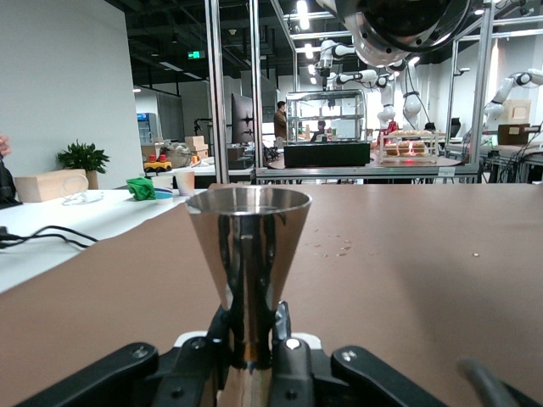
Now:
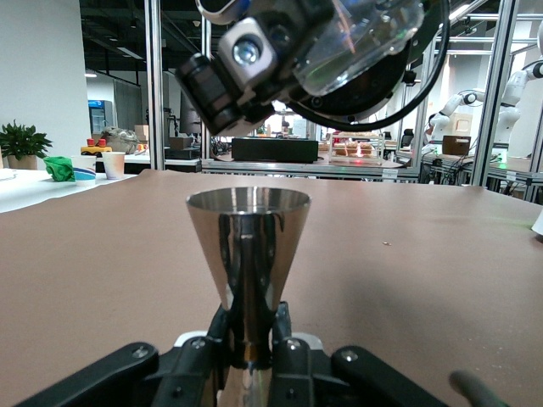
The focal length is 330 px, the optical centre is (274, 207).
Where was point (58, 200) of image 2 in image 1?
[152, 220]
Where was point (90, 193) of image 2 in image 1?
[173, 211]
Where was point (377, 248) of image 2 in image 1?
[469, 260]
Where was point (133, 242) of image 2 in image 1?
hidden
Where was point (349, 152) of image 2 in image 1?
[401, 151]
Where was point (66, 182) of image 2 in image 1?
[147, 201]
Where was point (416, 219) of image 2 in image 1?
[497, 225]
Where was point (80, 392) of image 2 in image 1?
on the gripper
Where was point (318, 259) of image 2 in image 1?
[417, 274]
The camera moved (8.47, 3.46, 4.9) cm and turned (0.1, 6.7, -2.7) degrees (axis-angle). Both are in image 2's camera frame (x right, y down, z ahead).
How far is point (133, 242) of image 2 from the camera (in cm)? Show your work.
Match in image 1: hidden, so can't triangulate
Estimated depth: about 46.6 cm
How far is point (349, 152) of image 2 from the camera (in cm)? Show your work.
Match in image 1: (401, 151)
Lens distortion: small
Corrected for the turn = (401, 151) rotated by (-0.1, -6.7, 2.7) degrees = (361, 159)
Shift in x = 361 - 349 = 12 px
Pixels from centre = 361 - 274 = 87 px
Depth = (focal length * move right - pixels from centre * move ahead) / shift = (330 * 8.47 - 87 * 4.9) / 12 = (2795.1 - 426.3) / 12 = 2368.8 / 12 = 197.4 cm
